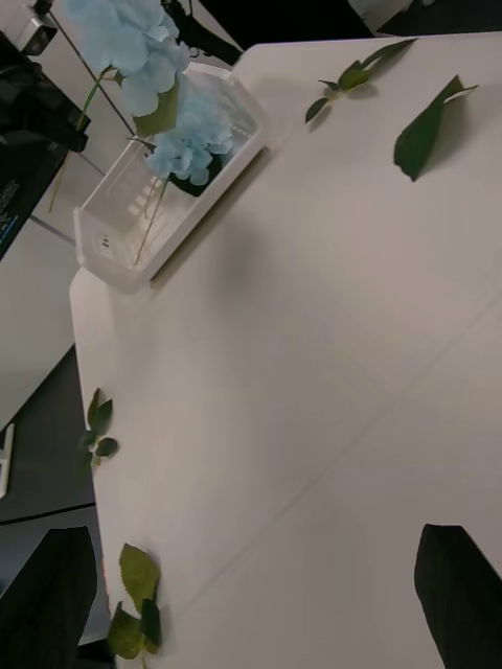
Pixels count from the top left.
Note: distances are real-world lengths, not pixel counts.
* **Distance (the point at x=405, y=597, the point at x=196, y=254):** 530 mm
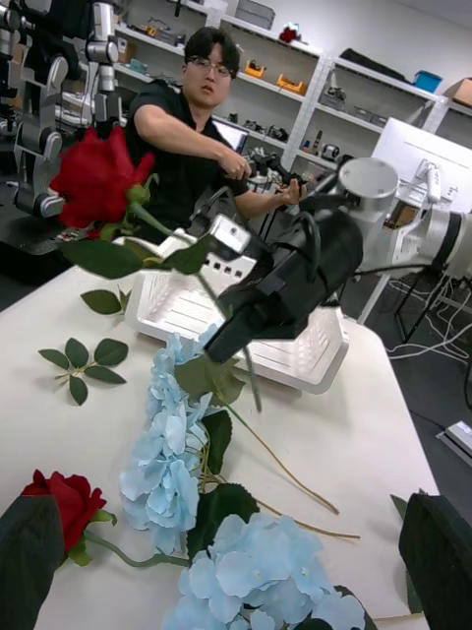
* **Distance (the point at x=188, y=366, the point at x=217, y=396):** 53 mm
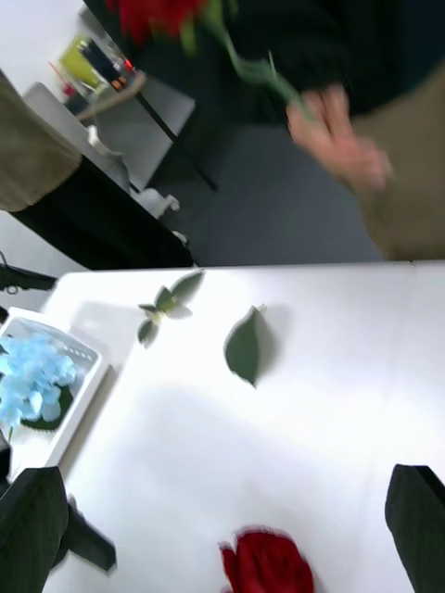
* **Distance (the point at x=274, y=335, the point at x=37, y=206):** 1048 mm
